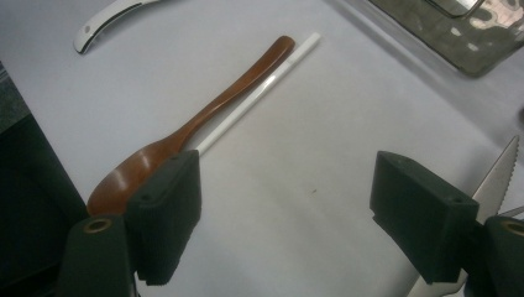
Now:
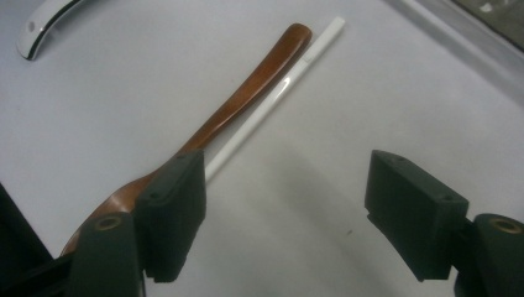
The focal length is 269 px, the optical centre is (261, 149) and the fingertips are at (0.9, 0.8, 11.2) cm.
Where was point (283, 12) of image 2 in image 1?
[275, 27]
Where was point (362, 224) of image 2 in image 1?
[325, 186]
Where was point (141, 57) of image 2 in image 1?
[165, 55]
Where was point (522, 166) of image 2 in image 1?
[449, 147]
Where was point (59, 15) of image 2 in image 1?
[108, 22]
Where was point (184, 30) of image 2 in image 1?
[200, 37]
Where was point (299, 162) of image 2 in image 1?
[279, 137]
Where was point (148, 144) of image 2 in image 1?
[164, 117]
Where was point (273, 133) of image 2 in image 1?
[261, 114]
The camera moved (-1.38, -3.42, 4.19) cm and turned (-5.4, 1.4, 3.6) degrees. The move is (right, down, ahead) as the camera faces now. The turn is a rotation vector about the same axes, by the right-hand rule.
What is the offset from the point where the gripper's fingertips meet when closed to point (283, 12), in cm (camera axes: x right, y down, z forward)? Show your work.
In image 1: (275, 27)
Lens distortion: small
With the camera's turn undone = (275, 27) rotated by (5.4, -1.4, -3.6) degrees = (260, -5)
Parallax in x = 260 - 283 = -23 px
Pixels from centre = 260 - 261 = -1 px
Depth = (focal length * move right - pixels from centre * move ahead) / parallax = (269 * (-1.38) - (-1) * 4.19) / (-23) = (-371.22 - (-4.19)) / (-23) = -367.03 / (-23) = 16.0 cm
Right of the camera = (x - centre x) * depth / focal length = (283 - 261) * 16.0 / 269 = 1.3 cm
Down from the camera = (y - centre y) * depth / focal length = (12 - 149) * 16.0 / 269 = -8.1 cm
Offset = (right, down, depth) - fingertips = (1.3, -8.1, 16.0) - (0.9, 0.8, 11.2) = (0.4, -8.9, 4.8) cm
Between the fingers? no
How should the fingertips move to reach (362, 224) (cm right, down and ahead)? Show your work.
In image 1: (325, 186)
Lens distortion: small
With the camera's turn undone = (325, 186) rotated by (5.4, -1.4, -3.6) degrees = (319, 156)
Parallax in y = 156 - 224 = -68 px
Pixels from centre = 156 - 149 = 7 px
Depth = (focal length * move down - pixels from centre * move ahead) / parallax = (269 * (-3.42) - 7 * 4.19) / (-68) = (-919.98 - 29.33) / (-68) = -949.31 / (-68) = 14.0 cm
Right of the camera = (x - centre x) * depth / focal length = (362 - 261) * 14.0 / 269 = 5.3 cm
Down from the camera = (y - centre y) * depth / focal length = (224 - 149) * 14.0 / 269 = 3.9 cm
Offset = (right, down, depth) - fingertips = (5.3, 3.9, 14.0) - (0.9, 0.8, 11.2) = (4.4, 3.1, 2.8) cm
Between the fingers? no
